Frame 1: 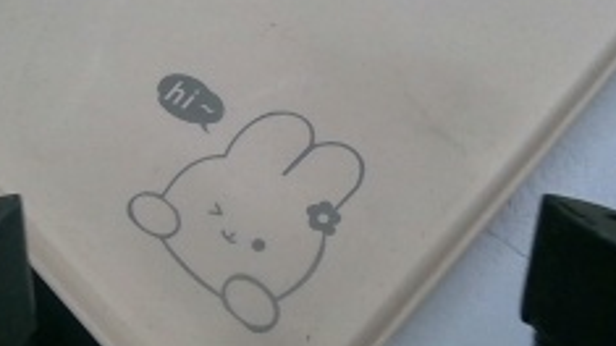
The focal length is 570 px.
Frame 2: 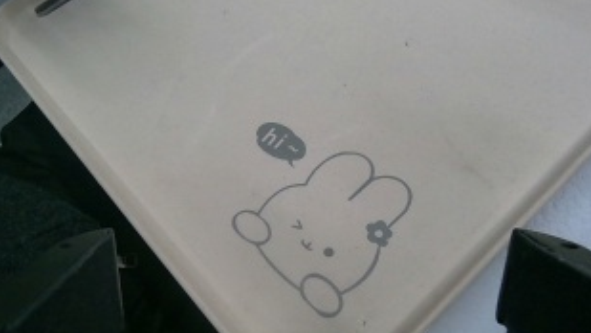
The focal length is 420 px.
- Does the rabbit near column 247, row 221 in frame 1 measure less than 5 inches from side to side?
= yep
